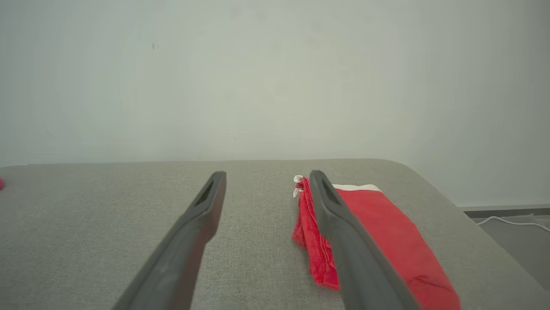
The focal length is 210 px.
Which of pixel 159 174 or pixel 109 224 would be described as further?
pixel 159 174

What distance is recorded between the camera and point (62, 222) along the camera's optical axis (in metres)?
0.287

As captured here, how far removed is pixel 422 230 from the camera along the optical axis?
0.299m

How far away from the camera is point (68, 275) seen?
221 mm

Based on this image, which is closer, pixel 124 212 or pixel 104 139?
pixel 124 212

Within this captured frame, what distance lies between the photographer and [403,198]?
1.208ft

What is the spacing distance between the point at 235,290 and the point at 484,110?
80.2 centimetres

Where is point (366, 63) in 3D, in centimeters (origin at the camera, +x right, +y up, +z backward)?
(23.5, 22.9, -53.1)

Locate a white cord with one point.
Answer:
[507, 221]

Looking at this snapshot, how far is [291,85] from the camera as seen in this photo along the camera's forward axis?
0.550m

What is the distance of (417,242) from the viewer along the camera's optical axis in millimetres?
250

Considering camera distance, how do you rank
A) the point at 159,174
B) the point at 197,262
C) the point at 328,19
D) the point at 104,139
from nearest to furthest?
the point at 197,262 < the point at 159,174 < the point at 328,19 < the point at 104,139

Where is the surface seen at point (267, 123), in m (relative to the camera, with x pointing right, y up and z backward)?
(-0.018, 0.085, -0.594)

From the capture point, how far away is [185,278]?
6.3 cm

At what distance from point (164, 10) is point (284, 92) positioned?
33.4 cm

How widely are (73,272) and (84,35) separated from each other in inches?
21.58

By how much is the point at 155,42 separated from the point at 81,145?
394mm

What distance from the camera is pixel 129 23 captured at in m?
0.479
